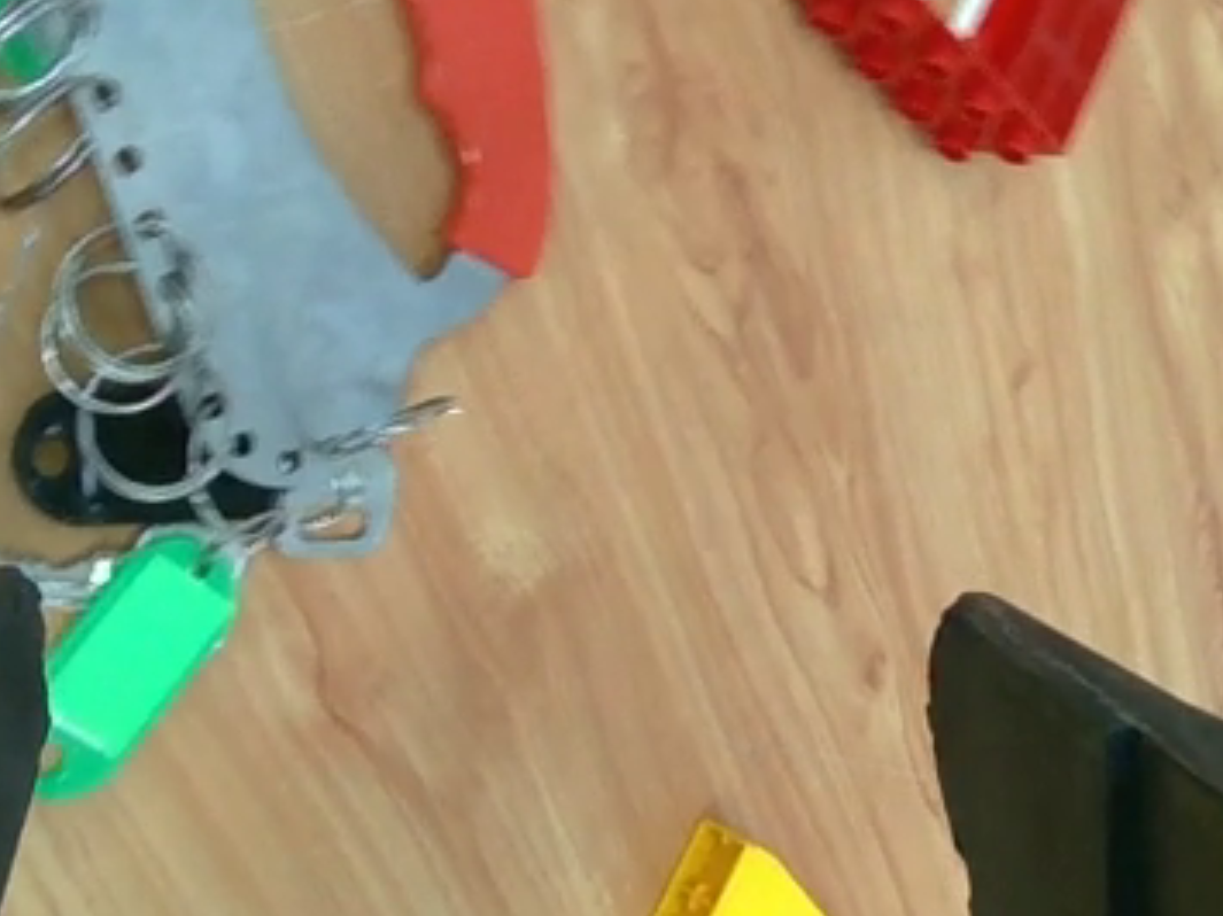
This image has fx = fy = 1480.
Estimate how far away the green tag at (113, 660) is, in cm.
24.9
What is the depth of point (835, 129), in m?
0.318
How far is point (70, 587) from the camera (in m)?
0.233
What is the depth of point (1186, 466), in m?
0.427
